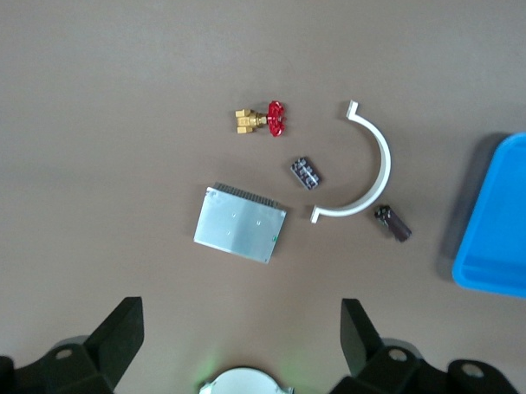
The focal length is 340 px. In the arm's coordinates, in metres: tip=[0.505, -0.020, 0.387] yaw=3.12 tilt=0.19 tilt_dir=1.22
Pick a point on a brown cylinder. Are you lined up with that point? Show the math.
Brown cylinder: at (392, 222)
Where the gripper would land: (271, 163)
Offset right in the image ≈ 0.196 m
Offset up in the image ≈ -0.094 m
Image right, in the arm's axes = (cos(yaw), sin(yaw)) = (cos(3.12), sin(3.12)) = (-1.000, 0.022)
Image up, in the arm's axes = (-sin(yaw), cos(yaw)) = (-0.022, -1.000)
Move = offset right × image right + offset up × image up = 0.196 × (-1.000, 0.022) + (-0.094) × (-0.022, -1.000) = (-0.194, 0.098) m
Target = tip + move = (0.505, -0.020) + (-0.194, 0.098) = (0.311, 0.078) m
Distance to move = √((-0.194)² + 0.098²) = 0.217 m
Lined up (within 0.02 m)? 0.217 ≥ 0.02, so no
